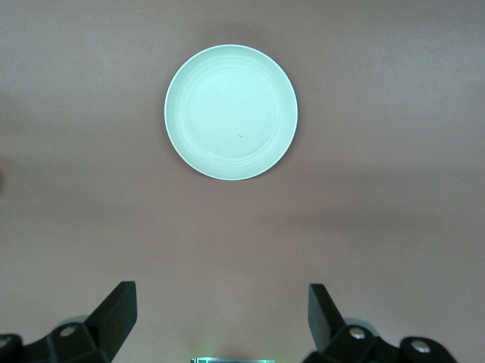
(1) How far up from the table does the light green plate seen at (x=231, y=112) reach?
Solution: Approx. 0.019 metres.
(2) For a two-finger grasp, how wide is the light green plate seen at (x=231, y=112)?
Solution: Approx. 0.226 metres.
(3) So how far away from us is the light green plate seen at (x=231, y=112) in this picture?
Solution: Approx. 0.514 metres.
